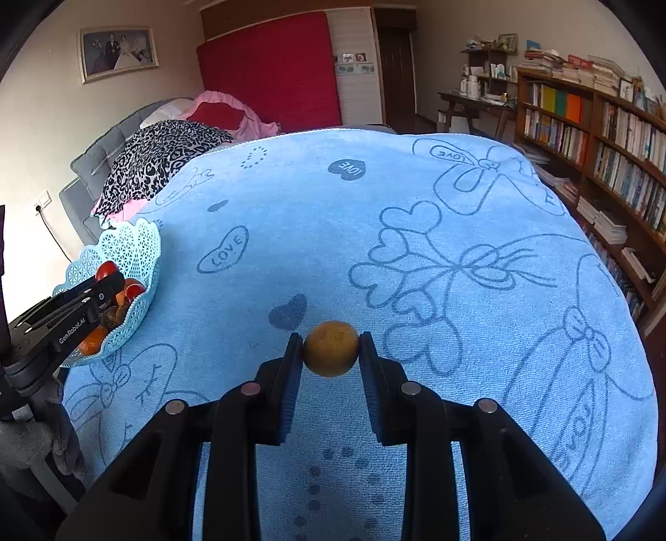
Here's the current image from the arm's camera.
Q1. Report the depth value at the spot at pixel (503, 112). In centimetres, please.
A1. 134.2 centimetres

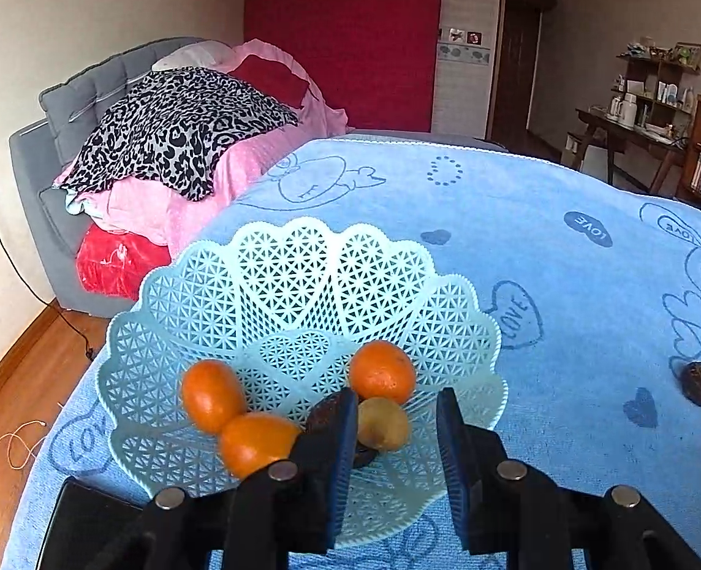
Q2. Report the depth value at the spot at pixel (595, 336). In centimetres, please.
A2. 25.3 centimetres

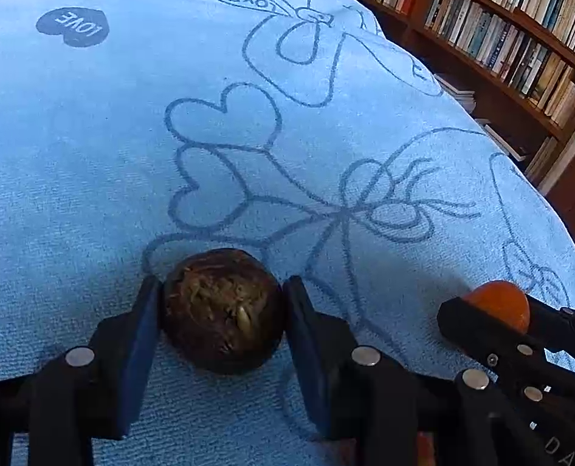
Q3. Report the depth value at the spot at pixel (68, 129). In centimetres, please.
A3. 16.4 centimetres

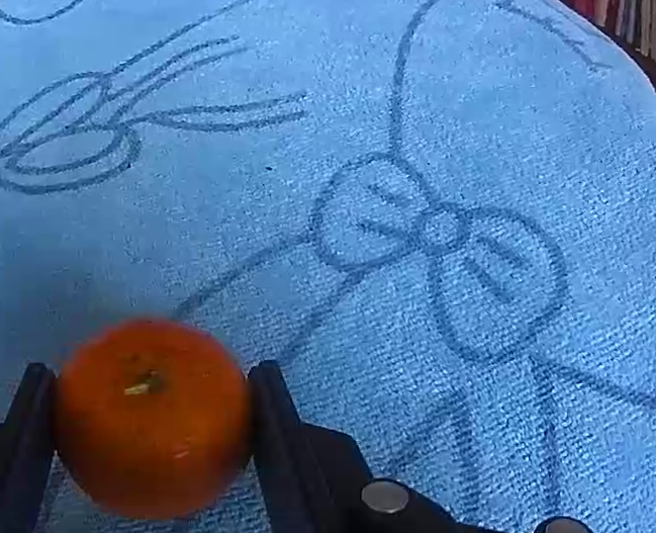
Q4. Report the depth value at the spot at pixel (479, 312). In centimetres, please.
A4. 15.2 centimetres

